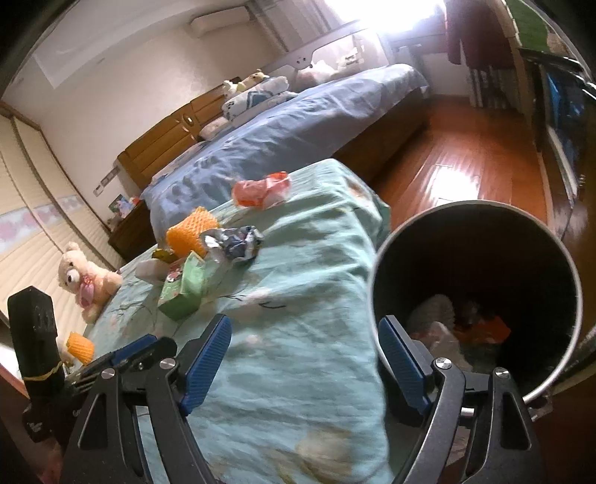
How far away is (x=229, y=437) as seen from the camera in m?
0.126

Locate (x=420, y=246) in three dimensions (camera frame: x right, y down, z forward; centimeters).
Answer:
(12.4, -1.1, 22.2)

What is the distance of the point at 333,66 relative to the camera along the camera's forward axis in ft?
5.358

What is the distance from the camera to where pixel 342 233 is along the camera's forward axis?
8.79 inches

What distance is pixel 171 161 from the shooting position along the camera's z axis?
2.009 meters

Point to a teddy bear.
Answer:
[86,277]

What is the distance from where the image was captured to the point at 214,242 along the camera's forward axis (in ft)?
0.819

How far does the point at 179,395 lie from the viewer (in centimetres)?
6.2

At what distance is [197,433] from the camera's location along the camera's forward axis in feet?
0.444

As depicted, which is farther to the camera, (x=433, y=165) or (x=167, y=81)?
(x=167, y=81)

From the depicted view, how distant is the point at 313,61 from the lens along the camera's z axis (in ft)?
5.148

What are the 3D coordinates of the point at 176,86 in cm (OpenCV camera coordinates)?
(-143.5, -193.6, 178.8)

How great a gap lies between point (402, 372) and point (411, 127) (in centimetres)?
152.7

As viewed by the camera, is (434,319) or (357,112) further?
(357,112)

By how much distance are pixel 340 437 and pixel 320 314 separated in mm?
93

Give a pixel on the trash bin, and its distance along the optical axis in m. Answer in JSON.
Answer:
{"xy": [480, 282], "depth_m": 0.221}

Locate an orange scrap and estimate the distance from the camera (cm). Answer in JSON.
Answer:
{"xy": [484, 329], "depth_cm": 20.8}

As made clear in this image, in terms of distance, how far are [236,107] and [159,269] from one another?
5.489ft

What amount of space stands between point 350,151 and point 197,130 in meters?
2.060

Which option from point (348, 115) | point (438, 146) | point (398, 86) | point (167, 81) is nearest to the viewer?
point (348, 115)
